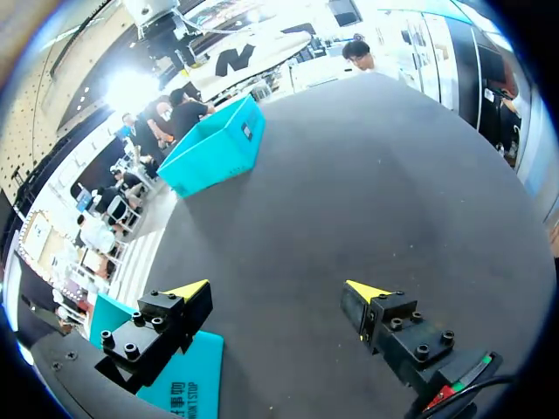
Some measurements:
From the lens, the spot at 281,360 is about 7.2in away.
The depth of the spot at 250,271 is 11.5in.
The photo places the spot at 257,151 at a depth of 21.5in.
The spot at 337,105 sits 21.5in from the camera.
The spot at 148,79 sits 143.4in from the camera.
